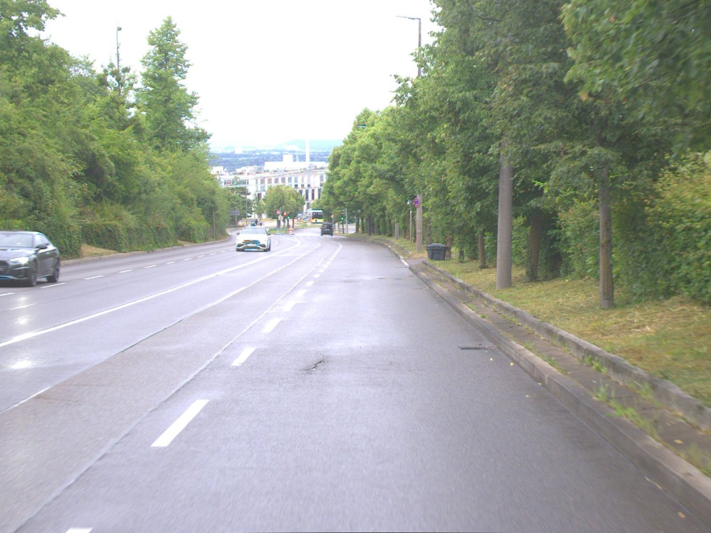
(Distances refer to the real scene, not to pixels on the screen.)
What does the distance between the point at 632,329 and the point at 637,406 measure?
19.4ft

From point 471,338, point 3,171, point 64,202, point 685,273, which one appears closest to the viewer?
point 685,273

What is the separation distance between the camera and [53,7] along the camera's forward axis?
68123 mm

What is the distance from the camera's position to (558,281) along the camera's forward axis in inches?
1144

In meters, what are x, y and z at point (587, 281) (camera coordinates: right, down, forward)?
(4.11, 0.26, 26.94)

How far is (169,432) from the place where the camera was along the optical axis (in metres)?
11.4

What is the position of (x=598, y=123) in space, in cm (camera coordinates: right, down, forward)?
(354, -207, 2213)

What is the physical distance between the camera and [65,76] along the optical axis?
68364 mm

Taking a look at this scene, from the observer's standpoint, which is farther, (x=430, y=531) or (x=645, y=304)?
(x=645, y=304)

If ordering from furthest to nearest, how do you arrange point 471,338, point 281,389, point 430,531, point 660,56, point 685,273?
point 471,338
point 685,273
point 281,389
point 660,56
point 430,531

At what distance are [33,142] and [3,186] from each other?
7506 millimetres

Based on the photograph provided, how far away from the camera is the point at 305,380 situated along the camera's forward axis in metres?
15.6

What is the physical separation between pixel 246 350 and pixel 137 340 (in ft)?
7.04

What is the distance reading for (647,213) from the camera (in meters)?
20.8

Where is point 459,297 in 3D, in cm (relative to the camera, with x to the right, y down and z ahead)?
(226, 68, 3314)

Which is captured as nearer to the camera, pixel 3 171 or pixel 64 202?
pixel 3 171

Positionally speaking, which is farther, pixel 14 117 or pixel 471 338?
pixel 14 117

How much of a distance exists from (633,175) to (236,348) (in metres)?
5.47

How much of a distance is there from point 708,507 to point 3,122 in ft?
158

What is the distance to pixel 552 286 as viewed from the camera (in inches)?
1089

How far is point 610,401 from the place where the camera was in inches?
488

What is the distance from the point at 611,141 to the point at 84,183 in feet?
150

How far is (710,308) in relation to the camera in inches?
689
